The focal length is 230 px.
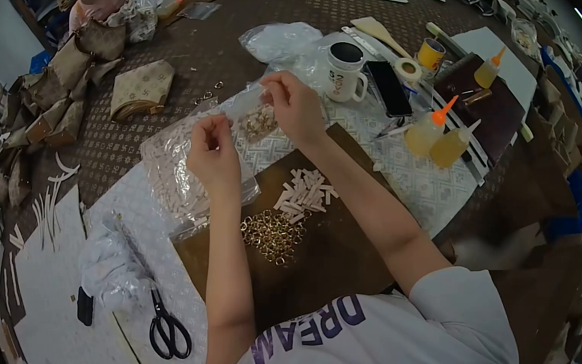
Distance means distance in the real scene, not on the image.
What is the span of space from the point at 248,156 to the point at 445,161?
48.1 cm

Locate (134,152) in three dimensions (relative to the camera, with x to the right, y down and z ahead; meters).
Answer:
(-0.421, -0.085, 0.528)

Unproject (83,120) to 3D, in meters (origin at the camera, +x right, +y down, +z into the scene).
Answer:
(-0.757, -0.238, 0.587)

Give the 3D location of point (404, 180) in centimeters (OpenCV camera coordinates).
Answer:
(25.9, -0.5, 49.2)

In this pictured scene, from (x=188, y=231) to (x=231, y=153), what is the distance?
22.6 centimetres

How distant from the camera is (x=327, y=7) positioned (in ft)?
2.388

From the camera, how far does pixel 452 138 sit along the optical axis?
43.0cm

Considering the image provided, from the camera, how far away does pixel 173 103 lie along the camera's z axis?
0.578m

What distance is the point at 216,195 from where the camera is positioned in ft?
1.040

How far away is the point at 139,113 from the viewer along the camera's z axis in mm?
574

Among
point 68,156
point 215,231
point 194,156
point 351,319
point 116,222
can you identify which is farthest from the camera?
point 68,156

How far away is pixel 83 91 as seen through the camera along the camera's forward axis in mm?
586

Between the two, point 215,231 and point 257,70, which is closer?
point 215,231

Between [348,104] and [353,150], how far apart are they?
139mm

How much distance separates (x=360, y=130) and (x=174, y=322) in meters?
0.599

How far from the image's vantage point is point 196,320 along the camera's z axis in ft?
1.285

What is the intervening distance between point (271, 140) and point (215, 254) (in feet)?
0.945

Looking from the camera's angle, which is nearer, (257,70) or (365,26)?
(257,70)

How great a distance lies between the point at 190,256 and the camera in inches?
16.72

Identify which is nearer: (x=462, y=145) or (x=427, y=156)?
(x=462, y=145)

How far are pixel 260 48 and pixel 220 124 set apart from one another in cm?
39.6

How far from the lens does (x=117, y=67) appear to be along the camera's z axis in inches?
26.59

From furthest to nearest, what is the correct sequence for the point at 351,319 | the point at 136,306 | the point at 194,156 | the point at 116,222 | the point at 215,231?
1. the point at 116,222
2. the point at 136,306
3. the point at 215,231
4. the point at 194,156
5. the point at 351,319
